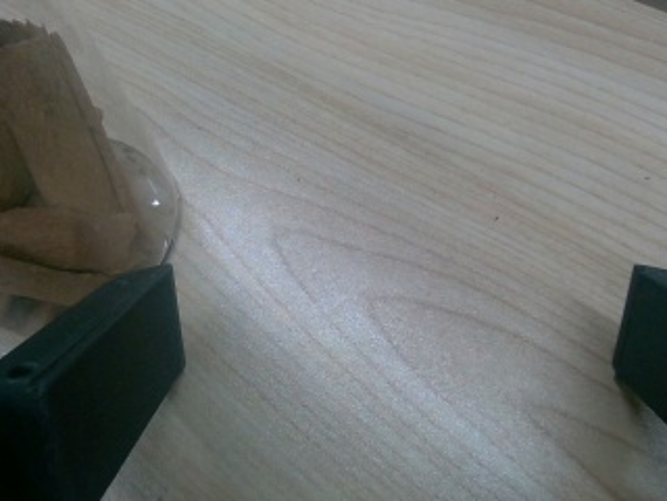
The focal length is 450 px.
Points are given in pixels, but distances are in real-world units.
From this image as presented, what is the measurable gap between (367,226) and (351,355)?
0.03 meters

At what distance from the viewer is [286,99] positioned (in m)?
0.14

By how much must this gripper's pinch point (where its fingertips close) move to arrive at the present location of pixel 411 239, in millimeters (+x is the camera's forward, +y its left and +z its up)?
(3, -5, 12)

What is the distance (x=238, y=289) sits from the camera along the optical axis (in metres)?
0.11

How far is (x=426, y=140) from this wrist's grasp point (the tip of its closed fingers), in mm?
46

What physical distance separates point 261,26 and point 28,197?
0.327ft

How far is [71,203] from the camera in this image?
9.2cm

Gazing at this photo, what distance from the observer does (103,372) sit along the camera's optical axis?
0.06 m

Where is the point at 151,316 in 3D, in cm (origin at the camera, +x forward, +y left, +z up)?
(7.7, 3.0, -1.1)

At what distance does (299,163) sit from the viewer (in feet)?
0.42

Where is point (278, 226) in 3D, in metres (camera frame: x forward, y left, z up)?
(0.118, 0.014, 0.006)

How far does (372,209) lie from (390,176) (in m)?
0.01

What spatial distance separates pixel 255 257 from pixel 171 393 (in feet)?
0.12

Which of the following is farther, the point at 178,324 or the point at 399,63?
the point at 399,63

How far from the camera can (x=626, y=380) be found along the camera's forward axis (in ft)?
0.28

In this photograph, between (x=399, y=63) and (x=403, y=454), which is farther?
(x=399, y=63)

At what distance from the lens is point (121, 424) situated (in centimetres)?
6.8

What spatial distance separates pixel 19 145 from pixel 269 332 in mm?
61

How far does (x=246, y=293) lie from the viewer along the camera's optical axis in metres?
0.11

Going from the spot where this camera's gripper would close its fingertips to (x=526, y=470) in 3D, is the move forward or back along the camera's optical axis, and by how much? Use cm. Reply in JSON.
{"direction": "back", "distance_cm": 2.5}

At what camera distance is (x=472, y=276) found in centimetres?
10.9

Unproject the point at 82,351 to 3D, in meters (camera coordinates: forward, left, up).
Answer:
(0.060, 0.032, -0.013)

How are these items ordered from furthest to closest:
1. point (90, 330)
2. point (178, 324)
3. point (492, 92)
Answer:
point (492, 92), point (178, 324), point (90, 330)

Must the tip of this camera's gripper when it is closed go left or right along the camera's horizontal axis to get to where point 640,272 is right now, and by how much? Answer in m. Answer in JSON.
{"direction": "right", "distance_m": 0.038}

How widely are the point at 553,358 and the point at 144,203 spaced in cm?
9.9

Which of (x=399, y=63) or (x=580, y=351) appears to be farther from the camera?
(x=399, y=63)

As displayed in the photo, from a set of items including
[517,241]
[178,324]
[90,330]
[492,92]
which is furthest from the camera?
[492,92]
